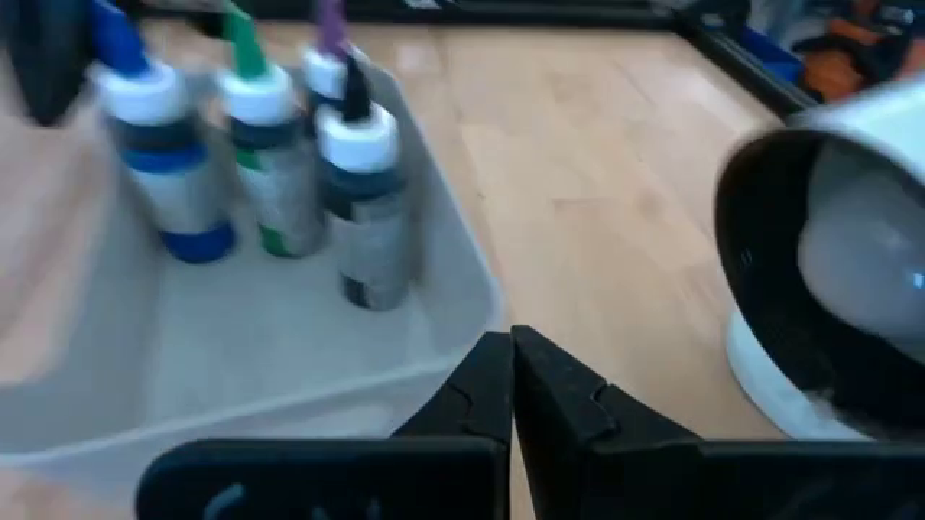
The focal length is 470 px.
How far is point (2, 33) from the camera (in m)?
0.205
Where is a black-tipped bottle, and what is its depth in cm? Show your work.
Position in the image: (357, 130)
Endpoints: (326, 188), (401, 179)
Apparent span = sqrt((401 - 326)^2 + (188 - 179)^2) = 76 px
Real span: about 3.0 cm
Distance = focal length * real span / apparent span = 470 * 3.0 / 76 = 18.6 cm
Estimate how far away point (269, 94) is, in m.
0.197
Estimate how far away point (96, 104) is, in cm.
35.0
